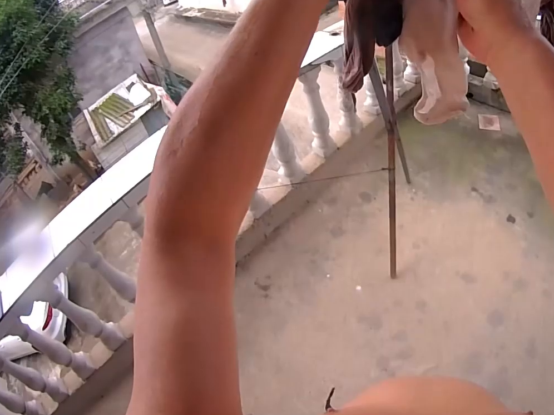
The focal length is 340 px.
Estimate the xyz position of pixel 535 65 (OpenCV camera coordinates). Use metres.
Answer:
(0.174, -0.097, 0.171)

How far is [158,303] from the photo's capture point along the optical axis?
0.690 feet

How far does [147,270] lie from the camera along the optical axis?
223 millimetres

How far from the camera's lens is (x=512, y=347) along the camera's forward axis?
1.119 metres

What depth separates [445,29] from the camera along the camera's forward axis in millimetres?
225

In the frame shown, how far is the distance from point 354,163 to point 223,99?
1.773 metres

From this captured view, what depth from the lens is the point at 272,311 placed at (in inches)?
62.80

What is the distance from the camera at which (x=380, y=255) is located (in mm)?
1578

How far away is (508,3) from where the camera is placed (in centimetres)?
16.5

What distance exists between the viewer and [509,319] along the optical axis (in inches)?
47.58

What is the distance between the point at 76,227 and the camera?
1.099 metres

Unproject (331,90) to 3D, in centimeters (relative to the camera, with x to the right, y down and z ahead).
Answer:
(27.3, -61.6, 171.6)

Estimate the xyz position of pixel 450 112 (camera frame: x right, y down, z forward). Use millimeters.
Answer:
(166, -92, 293)
